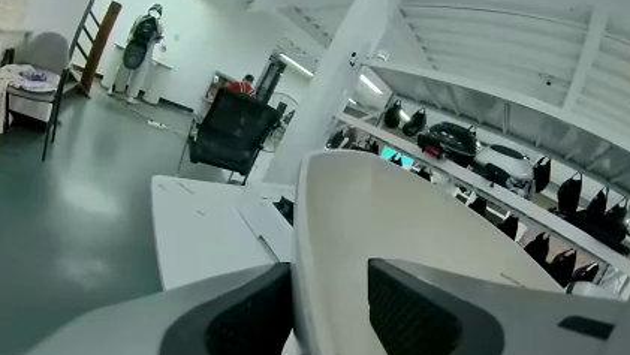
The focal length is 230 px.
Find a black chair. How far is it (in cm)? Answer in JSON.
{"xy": [232, 128], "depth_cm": 157.9}
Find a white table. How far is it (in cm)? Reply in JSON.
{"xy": [196, 223], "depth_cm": 43.0}
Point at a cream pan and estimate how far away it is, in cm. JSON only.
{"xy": [443, 223], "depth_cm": 18.7}
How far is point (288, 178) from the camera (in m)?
1.62
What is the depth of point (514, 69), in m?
2.10
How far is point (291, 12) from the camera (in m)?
3.49
